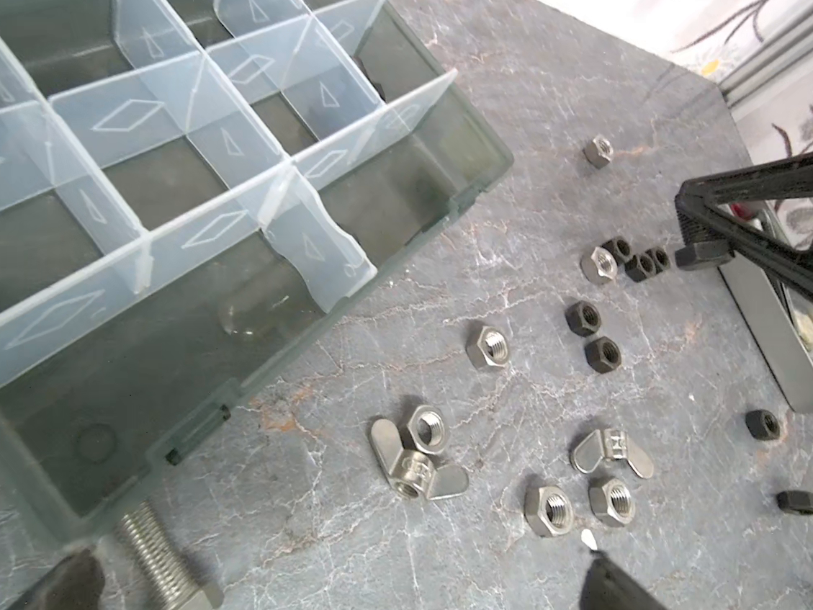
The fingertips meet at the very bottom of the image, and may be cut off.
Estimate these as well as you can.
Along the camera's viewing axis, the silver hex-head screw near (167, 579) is 18 cm out.
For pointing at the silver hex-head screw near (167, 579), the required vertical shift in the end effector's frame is down.
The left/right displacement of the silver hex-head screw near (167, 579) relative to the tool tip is 6 cm to the left.
